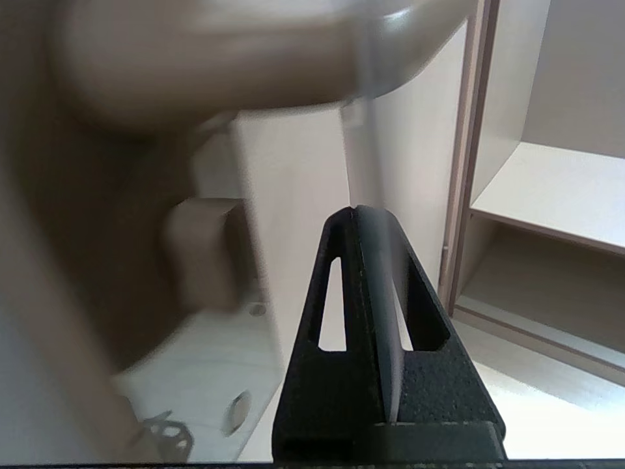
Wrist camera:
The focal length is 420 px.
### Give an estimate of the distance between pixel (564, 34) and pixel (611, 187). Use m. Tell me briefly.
A string stretched from pixel (564, 34) to pixel (611, 187) would measure 0.420 m.

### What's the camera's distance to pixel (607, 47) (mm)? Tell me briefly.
Pixel (607, 47) lies at roughly 1048 mm from the camera.

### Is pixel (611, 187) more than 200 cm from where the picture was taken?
no

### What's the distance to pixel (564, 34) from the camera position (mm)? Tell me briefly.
In camera coordinates, pixel (564, 34) has a depth of 1086 mm.

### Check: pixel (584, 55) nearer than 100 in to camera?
yes

